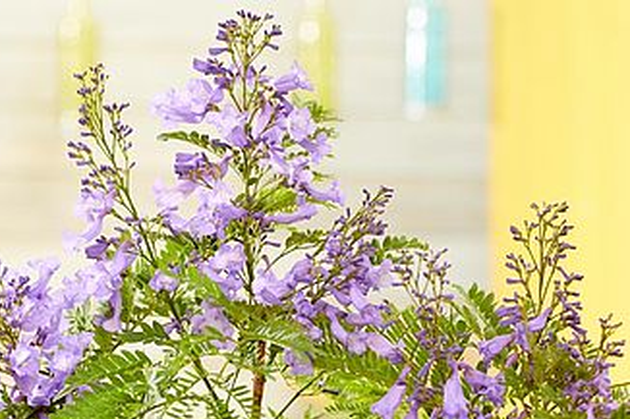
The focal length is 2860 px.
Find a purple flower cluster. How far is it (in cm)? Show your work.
Position in the image: (252, 184)
Edges: (221, 26), (352, 350)
Span in the image = √((352 - 221)² + (350 - 26)²) = 349 px
Real span ≈ 20.0 cm
Depth = focal length · real span / span in the image = 2860 · 20.0 / 349 = 163.9 cm
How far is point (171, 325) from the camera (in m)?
1.65
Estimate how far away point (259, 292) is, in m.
1.63
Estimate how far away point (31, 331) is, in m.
1.65
